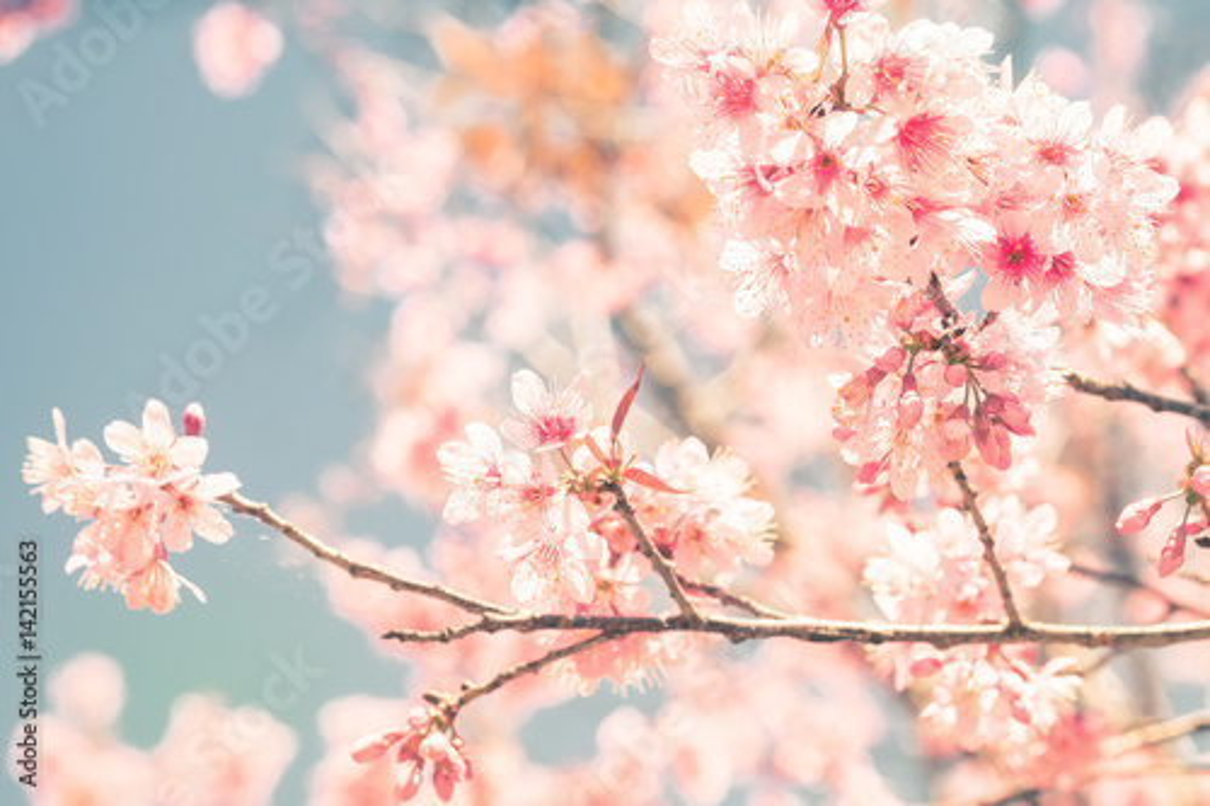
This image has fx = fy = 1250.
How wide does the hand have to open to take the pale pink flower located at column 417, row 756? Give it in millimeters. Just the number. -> 31
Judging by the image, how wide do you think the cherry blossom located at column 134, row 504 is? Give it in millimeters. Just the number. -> 65
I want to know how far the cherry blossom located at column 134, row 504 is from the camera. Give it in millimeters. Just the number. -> 336
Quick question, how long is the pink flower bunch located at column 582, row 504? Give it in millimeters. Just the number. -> 91
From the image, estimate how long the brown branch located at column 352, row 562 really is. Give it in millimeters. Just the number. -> 83
